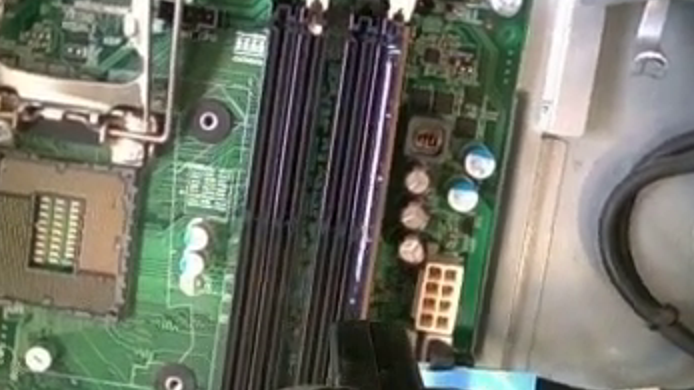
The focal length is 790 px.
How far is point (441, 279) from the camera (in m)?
0.20
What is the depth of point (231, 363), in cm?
21.4
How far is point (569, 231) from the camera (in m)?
0.23
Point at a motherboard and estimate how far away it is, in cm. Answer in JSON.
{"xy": [175, 203], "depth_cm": 21.6}
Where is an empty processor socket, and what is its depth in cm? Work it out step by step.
Location: (57, 233)
Edges: (46, 305), (67, 165)
Apparent size = √((67 - 46)² + (305 - 165)²) = 142 px
Real size ≈ 4.0 cm
Distance = focal length × real size / apparent size = 790 × 4.0 / 142 = 22.3 cm
